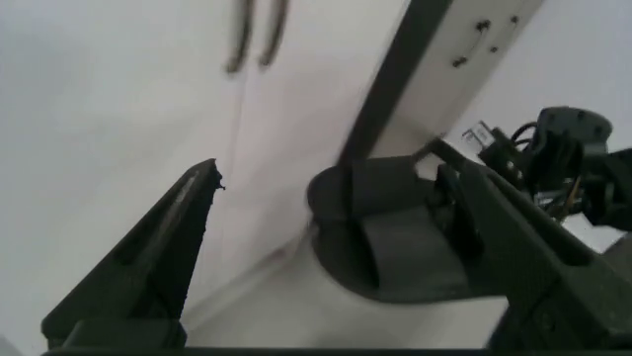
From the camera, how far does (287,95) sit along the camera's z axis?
429 millimetres

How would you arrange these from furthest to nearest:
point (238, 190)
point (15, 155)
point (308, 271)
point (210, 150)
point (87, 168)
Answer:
point (308, 271), point (238, 190), point (210, 150), point (87, 168), point (15, 155)

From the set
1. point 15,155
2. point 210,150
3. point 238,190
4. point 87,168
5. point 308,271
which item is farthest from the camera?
point 308,271

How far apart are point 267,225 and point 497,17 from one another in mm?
862

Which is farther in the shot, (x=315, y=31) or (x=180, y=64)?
(x=315, y=31)

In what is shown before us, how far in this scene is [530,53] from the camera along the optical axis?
1094 mm

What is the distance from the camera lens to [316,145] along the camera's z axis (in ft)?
1.819

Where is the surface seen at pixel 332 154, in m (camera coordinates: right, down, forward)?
(0.036, -0.051, 0.618)

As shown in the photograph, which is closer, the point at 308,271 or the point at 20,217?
the point at 20,217

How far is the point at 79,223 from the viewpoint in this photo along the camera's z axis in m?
0.283

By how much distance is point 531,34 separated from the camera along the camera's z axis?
1.075 m

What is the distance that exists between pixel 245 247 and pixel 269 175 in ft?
0.466

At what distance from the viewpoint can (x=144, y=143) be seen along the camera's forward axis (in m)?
0.297

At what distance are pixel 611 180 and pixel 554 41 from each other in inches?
42.92

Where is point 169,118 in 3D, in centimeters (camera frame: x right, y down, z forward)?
(-13.8, -6.0, 30.5)

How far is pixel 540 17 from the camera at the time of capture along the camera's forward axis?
104.3cm

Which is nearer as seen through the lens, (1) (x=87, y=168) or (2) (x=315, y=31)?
(1) (x=87, y=168)

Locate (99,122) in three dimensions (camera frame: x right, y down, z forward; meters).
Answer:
(-0.171, -0.047, 0.254)

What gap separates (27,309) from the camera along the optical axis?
28.3cm

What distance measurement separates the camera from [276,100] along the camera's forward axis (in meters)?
0.414

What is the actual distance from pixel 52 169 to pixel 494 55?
1.246 m

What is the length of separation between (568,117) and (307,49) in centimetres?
29.3

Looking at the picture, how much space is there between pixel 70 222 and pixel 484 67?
4.022ft
